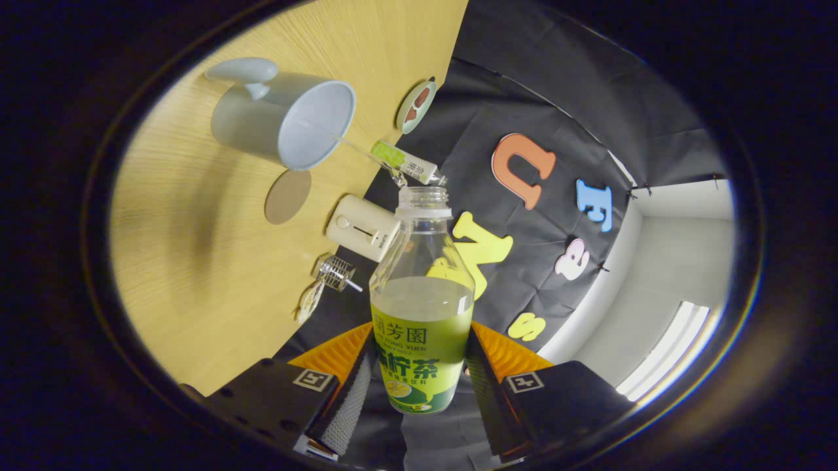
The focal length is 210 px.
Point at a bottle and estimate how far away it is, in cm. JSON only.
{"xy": [420, 280], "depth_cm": 9.9}
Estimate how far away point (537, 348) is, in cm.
102.1
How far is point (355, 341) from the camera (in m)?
0.11
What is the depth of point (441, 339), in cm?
9.6
